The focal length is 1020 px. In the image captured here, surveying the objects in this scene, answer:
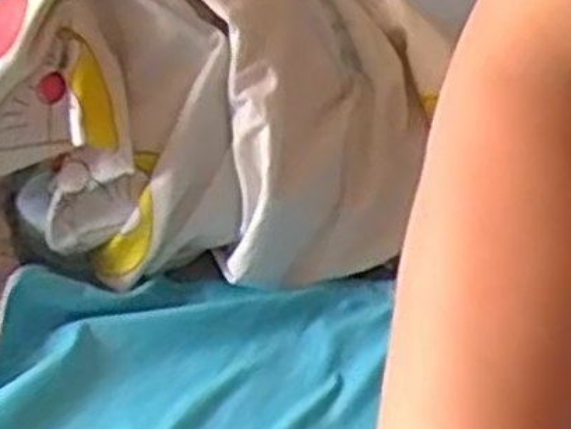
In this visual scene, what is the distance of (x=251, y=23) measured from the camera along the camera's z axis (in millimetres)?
644

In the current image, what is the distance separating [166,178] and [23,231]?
0.13 metres

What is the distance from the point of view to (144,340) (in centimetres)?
65.0

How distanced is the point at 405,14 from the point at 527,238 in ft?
1.65

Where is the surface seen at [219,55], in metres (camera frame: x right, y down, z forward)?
(-0.041, -0.100, 0.643)

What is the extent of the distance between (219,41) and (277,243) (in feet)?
0.44

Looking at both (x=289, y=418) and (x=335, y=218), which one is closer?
(x=289, y=418)

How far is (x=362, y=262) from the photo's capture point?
0.71 m

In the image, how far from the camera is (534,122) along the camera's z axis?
328mm

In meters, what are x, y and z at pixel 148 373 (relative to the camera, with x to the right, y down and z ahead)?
(-0.085, 0.099, 0.635)

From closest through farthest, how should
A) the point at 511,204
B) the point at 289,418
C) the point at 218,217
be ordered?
the point at 511,204 < the point at 289,418 < the point at 218,217

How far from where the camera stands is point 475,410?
0.33m

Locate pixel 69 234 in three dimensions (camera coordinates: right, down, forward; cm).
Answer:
(-14.0, 1.3, 65.9)

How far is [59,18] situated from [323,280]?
9.66 inches

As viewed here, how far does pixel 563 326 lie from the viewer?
337 millimetres

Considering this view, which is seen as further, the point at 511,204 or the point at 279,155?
the point at 279,155

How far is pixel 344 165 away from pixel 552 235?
1.193ft

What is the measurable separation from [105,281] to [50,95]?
5.50 inches

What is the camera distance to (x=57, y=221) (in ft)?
2.13

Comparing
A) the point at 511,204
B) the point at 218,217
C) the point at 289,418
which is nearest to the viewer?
the point at 511,204

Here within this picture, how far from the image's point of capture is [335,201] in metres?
0.69

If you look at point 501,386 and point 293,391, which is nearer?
point 501,386

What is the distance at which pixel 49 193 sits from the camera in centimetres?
66.7
